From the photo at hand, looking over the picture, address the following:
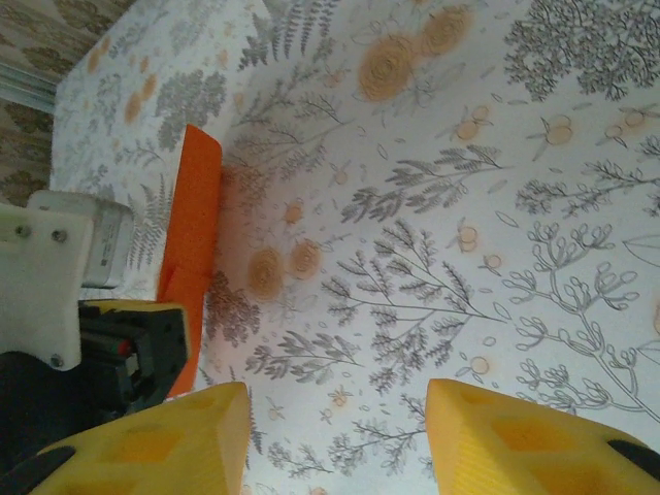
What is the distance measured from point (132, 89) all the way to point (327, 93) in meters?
0.334

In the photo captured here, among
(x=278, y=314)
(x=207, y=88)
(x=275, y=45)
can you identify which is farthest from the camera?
(x=207, y=88)

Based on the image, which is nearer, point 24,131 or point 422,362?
point 422,362

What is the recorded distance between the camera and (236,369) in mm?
326

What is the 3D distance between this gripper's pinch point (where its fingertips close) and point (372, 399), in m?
0.165

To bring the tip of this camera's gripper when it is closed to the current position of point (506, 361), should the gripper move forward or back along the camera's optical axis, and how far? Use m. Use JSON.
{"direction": "forward", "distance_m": 0.109}

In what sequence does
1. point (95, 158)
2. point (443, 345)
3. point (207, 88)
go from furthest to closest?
point (95, 158), point (207, 88), point (443, 345)

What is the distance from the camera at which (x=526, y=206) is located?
20.5 centimetres

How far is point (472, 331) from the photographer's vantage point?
214mm

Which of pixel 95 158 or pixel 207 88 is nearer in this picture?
pixel 207 88

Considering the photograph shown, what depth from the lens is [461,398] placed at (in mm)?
79

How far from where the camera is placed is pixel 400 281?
0.244 meters

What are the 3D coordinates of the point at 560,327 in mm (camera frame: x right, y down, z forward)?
(108, 38, 190)

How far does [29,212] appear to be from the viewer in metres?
0.171

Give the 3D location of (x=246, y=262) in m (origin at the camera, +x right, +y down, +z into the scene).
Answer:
(-0.071, 0.013, 0.332)

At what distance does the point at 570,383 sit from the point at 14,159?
84.9 centimetres

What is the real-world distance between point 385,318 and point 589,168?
134mm

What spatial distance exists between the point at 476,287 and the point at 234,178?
229 mm

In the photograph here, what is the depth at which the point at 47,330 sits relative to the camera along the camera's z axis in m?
0.172

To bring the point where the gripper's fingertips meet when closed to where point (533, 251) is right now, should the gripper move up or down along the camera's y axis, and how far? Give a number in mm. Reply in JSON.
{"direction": "up", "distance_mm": 34}

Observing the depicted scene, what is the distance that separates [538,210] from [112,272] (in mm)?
216

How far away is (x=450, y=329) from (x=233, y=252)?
0.647 ft

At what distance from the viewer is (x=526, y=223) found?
0.204 metres

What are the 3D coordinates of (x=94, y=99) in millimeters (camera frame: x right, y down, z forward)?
(-346, -214, 577)

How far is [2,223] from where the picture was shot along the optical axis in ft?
0.559

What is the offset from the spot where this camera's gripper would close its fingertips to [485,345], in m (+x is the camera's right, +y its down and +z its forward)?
(0.078, 0.016, 0.116)

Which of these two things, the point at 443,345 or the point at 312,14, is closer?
the point at 443,345
